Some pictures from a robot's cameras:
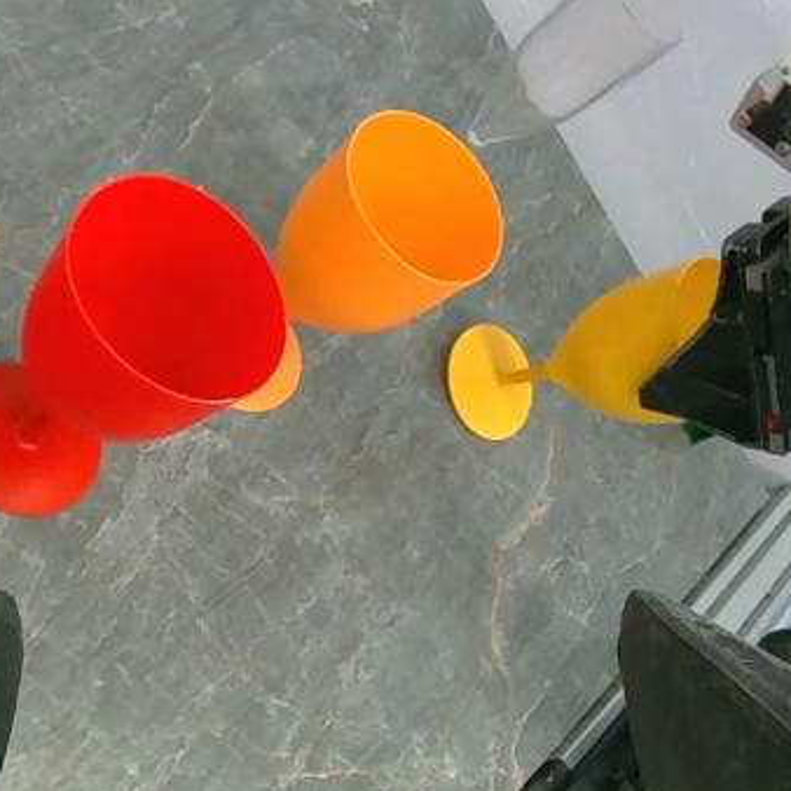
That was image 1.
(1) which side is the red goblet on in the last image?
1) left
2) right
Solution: 1
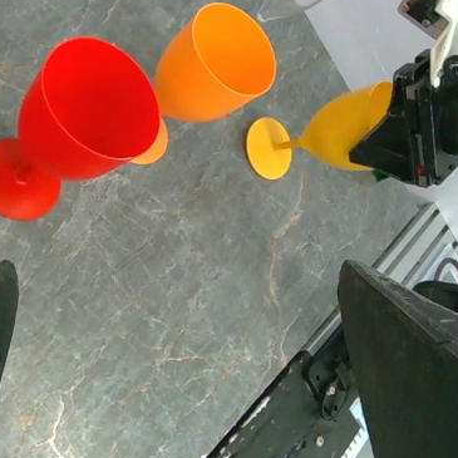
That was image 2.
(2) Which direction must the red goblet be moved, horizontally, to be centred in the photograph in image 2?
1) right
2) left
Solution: 1
